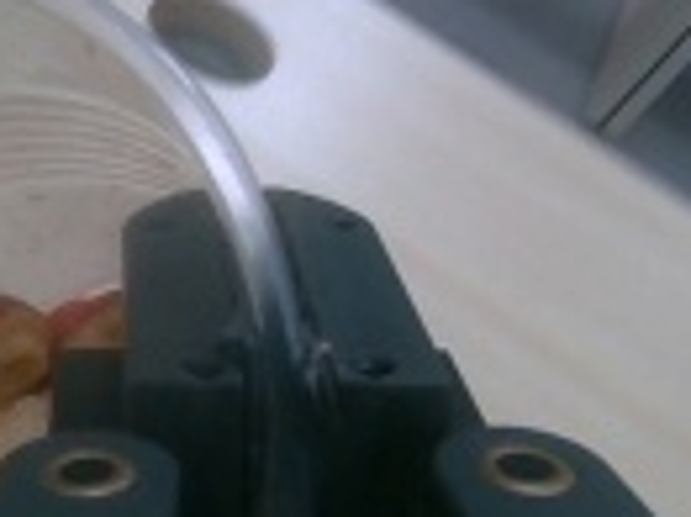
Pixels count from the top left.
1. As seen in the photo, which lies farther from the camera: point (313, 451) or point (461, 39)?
It's point (461, 39).
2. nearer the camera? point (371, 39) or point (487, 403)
Going with point (487, 403).
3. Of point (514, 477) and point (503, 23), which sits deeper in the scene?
Point (503, 23) is the farther one.
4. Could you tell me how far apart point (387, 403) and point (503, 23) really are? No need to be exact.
It comes to 1.88 meters.
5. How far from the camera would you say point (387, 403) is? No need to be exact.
0.08 meters from the camera.
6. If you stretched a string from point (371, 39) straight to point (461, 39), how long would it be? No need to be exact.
About 1.40 meters.
